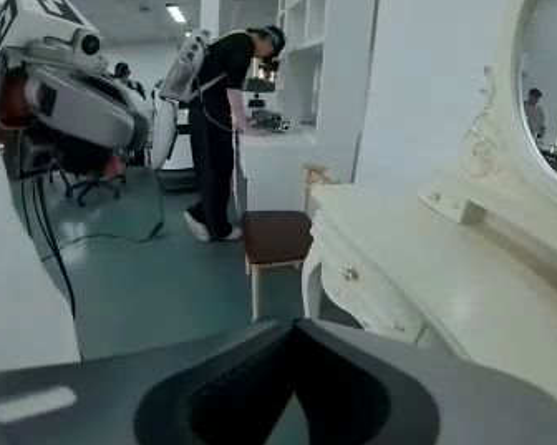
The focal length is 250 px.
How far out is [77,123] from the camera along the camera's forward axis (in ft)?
0.443

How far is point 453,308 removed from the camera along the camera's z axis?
1.152ft

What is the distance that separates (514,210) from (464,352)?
1.335ft

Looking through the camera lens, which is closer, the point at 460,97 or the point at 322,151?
the point at 460,97

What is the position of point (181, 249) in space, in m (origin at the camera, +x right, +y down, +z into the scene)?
(-0.647, 0.186, 1.630)

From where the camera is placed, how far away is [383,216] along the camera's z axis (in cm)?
60.3

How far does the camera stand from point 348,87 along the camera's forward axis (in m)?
1.101

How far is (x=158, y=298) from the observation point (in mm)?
1280

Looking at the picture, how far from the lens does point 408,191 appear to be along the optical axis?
740mm

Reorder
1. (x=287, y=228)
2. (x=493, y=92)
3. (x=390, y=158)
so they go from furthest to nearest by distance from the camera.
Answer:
(x=287, y=228) → (x=390, y=158) → (x=493, y=92)

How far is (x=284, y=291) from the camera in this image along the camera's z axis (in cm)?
137.8

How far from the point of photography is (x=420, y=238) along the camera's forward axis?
1.707ft

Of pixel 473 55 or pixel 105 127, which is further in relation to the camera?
pixel 473 55

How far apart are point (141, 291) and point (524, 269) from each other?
161.0cm

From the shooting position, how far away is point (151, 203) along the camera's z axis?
7.054ft

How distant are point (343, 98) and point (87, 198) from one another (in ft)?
8.229

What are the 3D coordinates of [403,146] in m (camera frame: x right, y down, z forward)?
(0.512, -0.307, 0.924)

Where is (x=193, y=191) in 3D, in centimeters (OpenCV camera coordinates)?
(-82.8, -29.0, 236.2)

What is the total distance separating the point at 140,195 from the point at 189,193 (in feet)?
1.618

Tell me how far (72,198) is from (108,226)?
86.8 centimetres

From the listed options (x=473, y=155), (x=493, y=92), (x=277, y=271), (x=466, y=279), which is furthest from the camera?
(x=277, y=271)

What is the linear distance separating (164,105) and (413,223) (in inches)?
52.48

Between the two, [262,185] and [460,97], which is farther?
[262,185]
